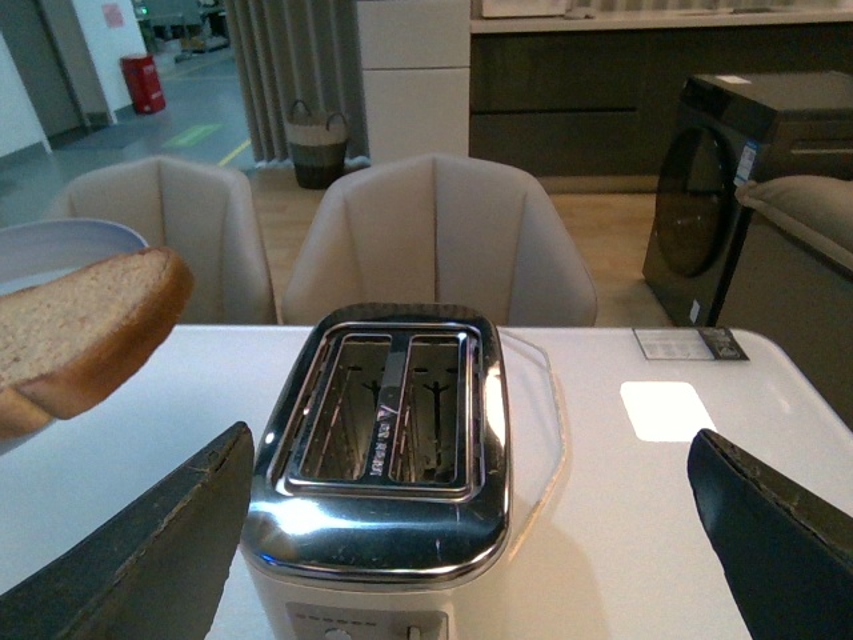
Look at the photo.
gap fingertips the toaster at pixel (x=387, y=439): 23.4cm.
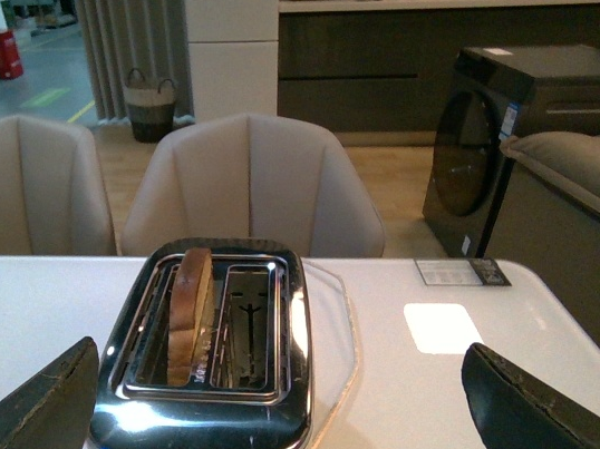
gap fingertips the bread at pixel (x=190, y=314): 22.5cm.
